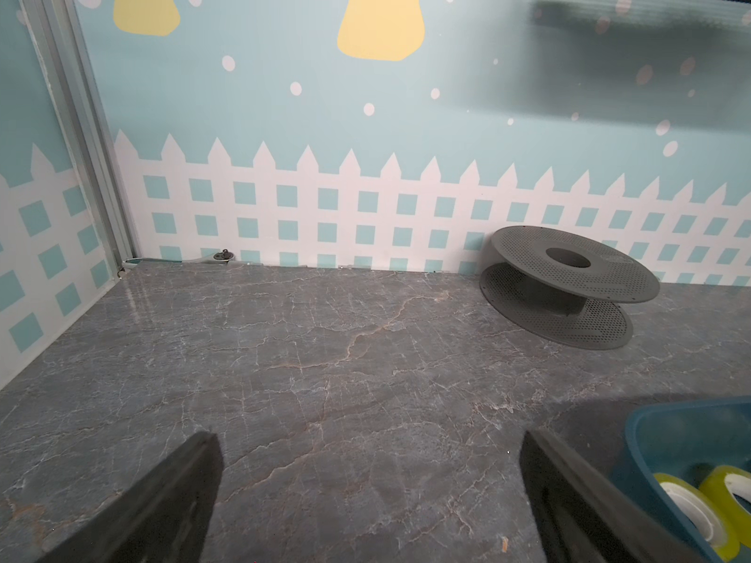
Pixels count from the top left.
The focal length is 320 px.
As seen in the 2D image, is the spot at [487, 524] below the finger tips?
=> yes
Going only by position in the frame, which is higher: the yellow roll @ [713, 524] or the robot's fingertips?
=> the robot's fingertips
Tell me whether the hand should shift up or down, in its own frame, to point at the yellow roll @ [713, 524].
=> down
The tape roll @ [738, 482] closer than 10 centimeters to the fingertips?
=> no
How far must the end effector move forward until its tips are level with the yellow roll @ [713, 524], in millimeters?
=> 53 millimeters
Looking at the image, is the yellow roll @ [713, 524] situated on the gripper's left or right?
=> right
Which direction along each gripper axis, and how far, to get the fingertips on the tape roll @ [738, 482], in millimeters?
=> right 281 millimeters; down 151 millimeters; forward 82 millimeters
